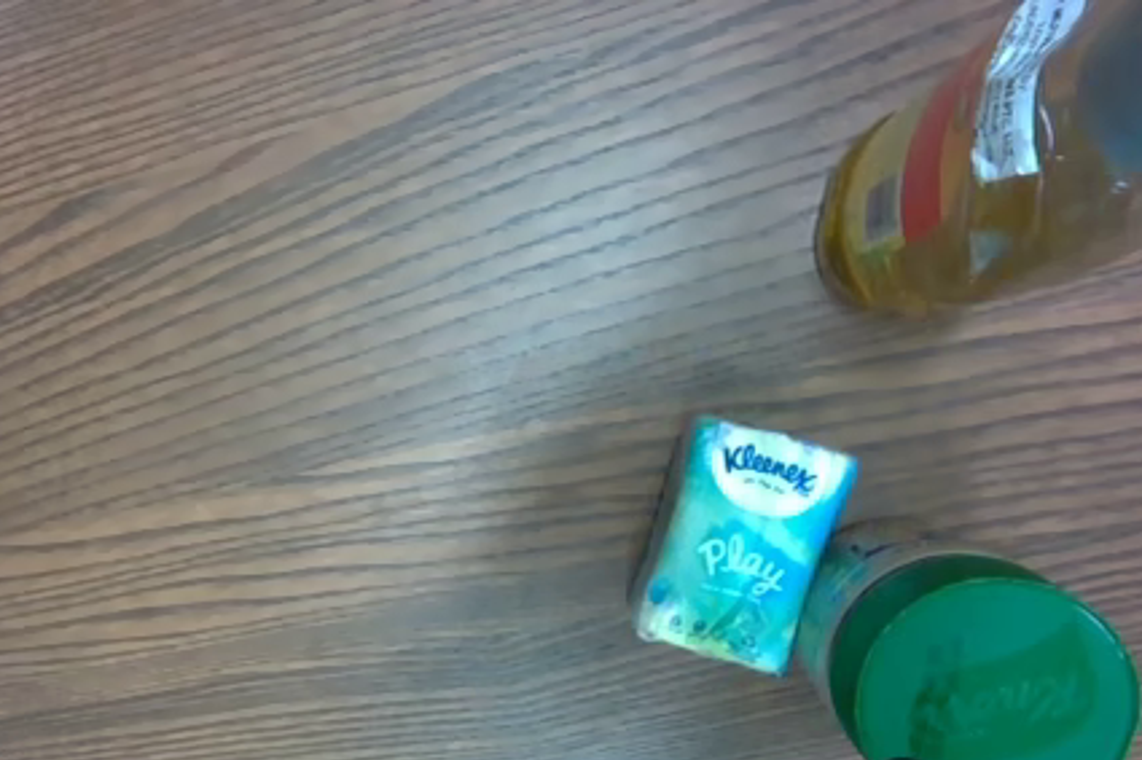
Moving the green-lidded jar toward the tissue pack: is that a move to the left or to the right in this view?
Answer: left
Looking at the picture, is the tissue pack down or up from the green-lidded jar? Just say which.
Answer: up
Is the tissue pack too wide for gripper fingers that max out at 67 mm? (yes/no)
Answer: no
